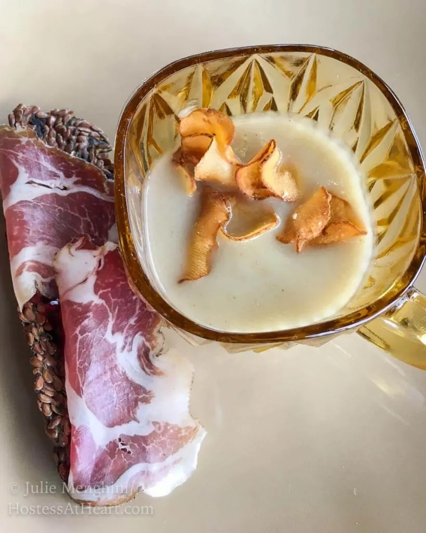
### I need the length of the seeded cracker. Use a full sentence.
The estimate for the length of the seeded cracker is 10.2 centimeters.

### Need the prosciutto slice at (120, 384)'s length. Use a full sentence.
Lengthwise, the prosciutto slice at (120, 384) comes in at around 7.3 centimeters.

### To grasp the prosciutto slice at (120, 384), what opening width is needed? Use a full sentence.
A grasp on the prosciutto slice at (120, 384) requires a jaw opening of about 3.5 centimeters.

